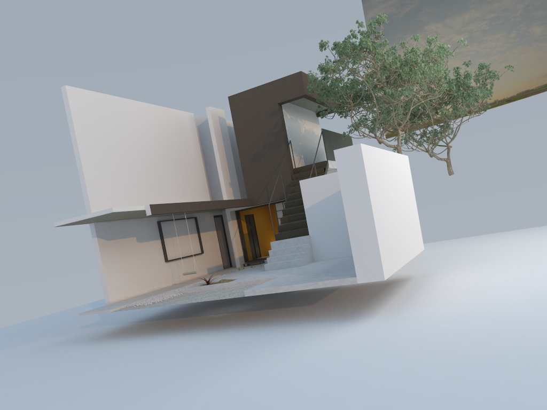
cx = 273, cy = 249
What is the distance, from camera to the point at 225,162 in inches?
670

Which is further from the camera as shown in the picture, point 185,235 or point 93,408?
point 185,235

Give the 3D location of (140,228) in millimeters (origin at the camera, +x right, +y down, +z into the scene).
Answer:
(-3916, -627, 13858)

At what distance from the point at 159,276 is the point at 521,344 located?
10835 mm

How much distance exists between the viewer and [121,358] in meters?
8.83

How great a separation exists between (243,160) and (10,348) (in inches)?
351

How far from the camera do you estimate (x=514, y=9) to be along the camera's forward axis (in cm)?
2097

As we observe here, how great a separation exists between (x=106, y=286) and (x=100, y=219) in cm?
183

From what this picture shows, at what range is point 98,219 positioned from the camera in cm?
1157

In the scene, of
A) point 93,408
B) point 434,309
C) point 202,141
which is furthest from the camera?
point 202,141

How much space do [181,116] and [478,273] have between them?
11058mm

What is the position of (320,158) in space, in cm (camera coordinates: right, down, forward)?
(180, -345, 1794)

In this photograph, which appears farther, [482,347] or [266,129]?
[266,129]

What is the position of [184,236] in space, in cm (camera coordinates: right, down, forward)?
(-294, -42, 1561)

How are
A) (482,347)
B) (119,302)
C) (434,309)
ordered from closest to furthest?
(482,347), (434,309), (119,302)

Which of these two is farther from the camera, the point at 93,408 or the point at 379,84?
the point at 379,84

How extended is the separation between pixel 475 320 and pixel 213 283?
7098 millimetres

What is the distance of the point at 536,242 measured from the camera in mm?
14047

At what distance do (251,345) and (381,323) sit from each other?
85.8 inches

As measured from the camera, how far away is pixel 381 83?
12.7 meters

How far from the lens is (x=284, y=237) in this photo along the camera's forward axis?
13453mm

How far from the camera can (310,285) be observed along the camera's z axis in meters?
8.68

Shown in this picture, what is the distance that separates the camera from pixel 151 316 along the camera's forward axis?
1372cm
